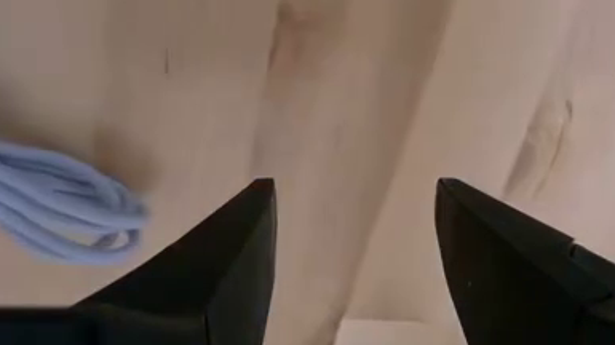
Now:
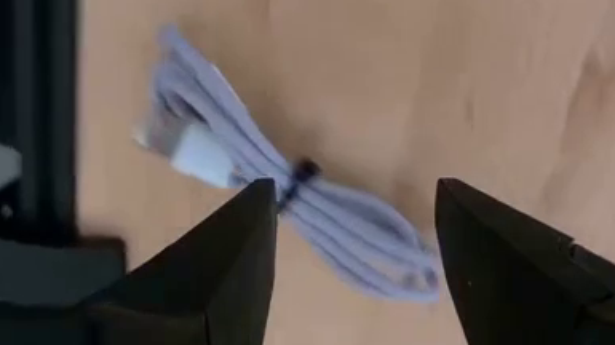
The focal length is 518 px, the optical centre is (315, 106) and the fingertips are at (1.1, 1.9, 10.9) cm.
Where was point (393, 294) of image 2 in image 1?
[74, 258]
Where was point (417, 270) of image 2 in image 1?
[114, 232]
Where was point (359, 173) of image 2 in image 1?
[44, 127]
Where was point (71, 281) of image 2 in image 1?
out of view
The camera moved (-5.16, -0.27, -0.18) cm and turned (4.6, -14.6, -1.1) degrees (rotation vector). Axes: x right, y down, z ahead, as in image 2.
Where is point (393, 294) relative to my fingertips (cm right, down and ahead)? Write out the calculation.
Same point in image 1: (74, 258)
Lens distortion: small
Without the rotation = (74, 258) rotated by (-4.6, 14.6, 1.1) degrees = (213, 287)
Disparity in x = 213 - 393 = -180 px
Pixels from centre = 213 - 315 = -102 px
Depth = (focal length · move right - pixels from centre · move ahead) / disparity = (518 · (-5.16) - (-102) · (-0.18)) / (-180) = (-2672.88 - 18.36) / (-180) = -2691.24 / (-180) = 15.0 cm
Right of the camera = (x - centre x) · depth / focal length = (393 - 315) · 15.0 / 518 = 2.3 cm
Down from the camera = (y - centre y) · depth / focal length = (294 - 106) · 15.0 / 518 = 5.4 cm
Offset = (right, down, depth) - fingertips = (2.3, 5.4, 15.0) - (1.1, 1.9, 10.9) = (1.2, 3.5, 4.1) cm
Between the fingers? no
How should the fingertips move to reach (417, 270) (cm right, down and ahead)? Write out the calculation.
Same point in image 1: (114, 232)
Lens distortion: small
Without the rotation = (114, 232) rotated by (-4.6, 14.6, 1.1) degrees = (250, 265)
Disparity in x = 250 - 417 = -167 px
Pixels from centre = 250 - 315 = -65 px
Depth = (focal length · move right - pixels from centre · move ahead) / disparity = (518 · (-5.16) - (-65) · (-0.18)) / (-167) = (-2672.88 - 11.7) / (-167) = -2684.58 / (-167) = 16.1 cm
Right of the camera = (x - centre x) · depth / focal length = (417 - 315) · 16.1 / 518 = 3.2 cm
Down from the camera = (y - centre y) · depth / focal length = (270 - 106) · 16.1 / 518 = 5.1 cm
Offset = (right, down, depth) - fingertips = (3.2, 5.1, 16.1) - (1.1, 1.9, 10.9) = (2.1, 3.2, 5.2) cm
Between the fingers? no
